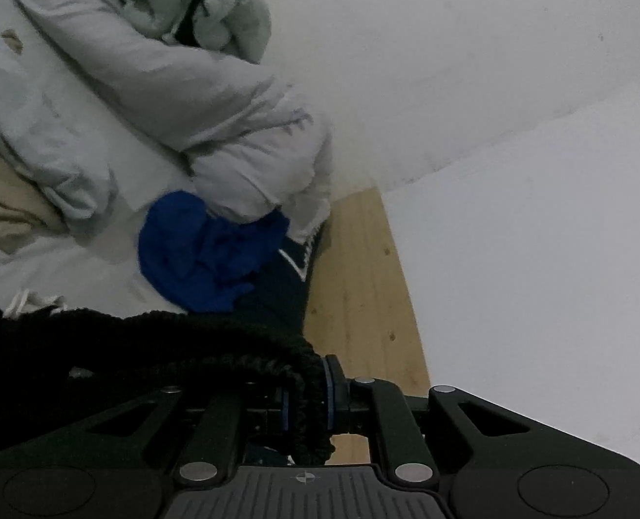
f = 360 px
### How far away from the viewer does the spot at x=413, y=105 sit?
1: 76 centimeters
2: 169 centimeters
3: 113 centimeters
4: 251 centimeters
3

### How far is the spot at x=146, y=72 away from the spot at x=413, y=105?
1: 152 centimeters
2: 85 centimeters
2

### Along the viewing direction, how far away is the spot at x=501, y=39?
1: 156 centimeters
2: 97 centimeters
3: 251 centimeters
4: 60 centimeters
2

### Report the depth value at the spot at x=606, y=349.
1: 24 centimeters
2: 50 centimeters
2

